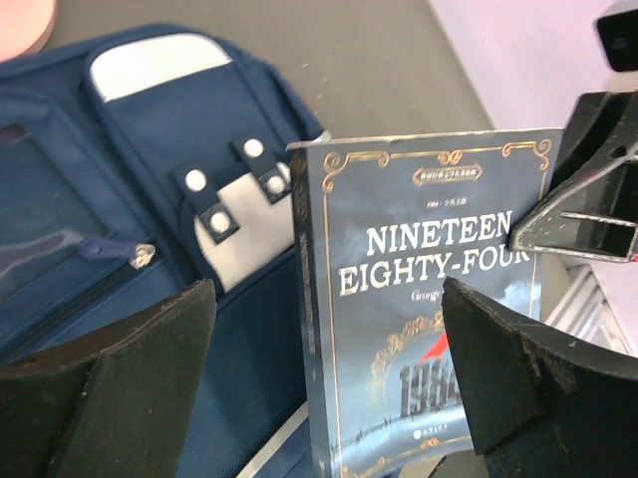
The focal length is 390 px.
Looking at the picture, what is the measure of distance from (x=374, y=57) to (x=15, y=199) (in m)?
0.462

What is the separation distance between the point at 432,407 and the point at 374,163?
0.145 metres

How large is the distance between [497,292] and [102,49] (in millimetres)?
293

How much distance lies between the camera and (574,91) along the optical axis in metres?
0.593

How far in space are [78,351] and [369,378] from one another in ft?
0.507

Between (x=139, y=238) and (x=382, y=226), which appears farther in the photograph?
(x=139, y=238)

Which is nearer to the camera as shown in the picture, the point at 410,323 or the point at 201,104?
the point at 410,323

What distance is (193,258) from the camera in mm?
259

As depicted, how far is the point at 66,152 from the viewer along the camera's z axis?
0.234 m

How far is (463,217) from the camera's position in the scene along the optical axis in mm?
202

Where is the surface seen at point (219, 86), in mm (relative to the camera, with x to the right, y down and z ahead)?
(-82, -121, 305)

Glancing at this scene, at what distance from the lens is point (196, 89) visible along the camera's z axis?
11.44 inches

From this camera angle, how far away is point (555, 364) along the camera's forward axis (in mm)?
73

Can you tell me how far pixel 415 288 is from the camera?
0.202m

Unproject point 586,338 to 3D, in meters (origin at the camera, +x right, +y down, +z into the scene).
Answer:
(0.436, 0.164, 0.640)

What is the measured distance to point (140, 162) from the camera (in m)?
0.256

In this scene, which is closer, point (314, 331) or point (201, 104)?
point (314, 331)

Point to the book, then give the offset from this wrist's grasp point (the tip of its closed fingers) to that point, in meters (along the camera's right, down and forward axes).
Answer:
(419, 299), offset (0.049, 0.012, 0.055)
